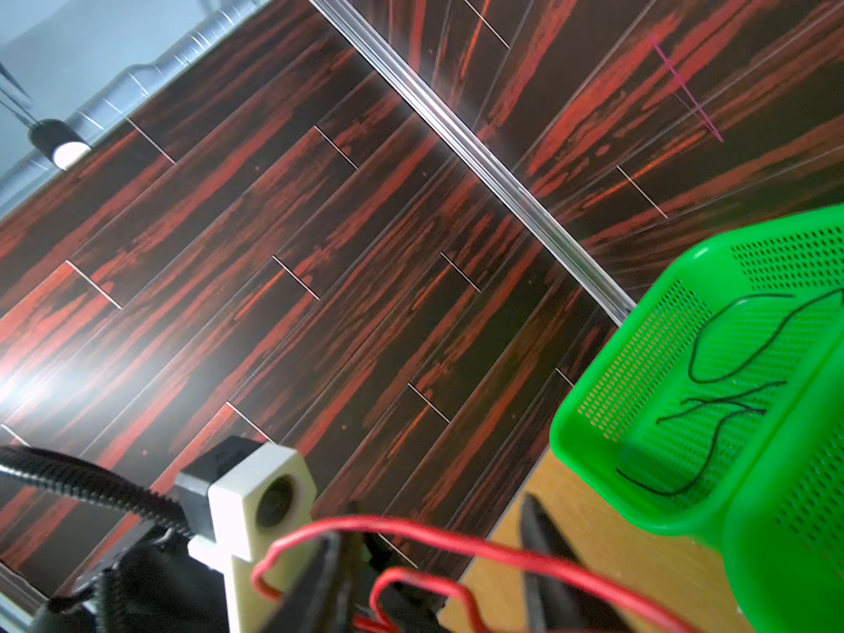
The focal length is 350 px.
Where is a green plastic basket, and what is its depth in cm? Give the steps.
Position in the image: (804, 256)
Edges: (618, 510), (806, 213)
Size in the image = √((806 - 618)² + (510 - 213)²) = 352 px
Actual size ≈ 37.3 cm
Depth = focal length · actual size / size in the image = 350 · 37.3 / 352 = 37.1 cm
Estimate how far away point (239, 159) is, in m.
0.66
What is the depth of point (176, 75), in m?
0.66
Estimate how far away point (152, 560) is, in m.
0.18
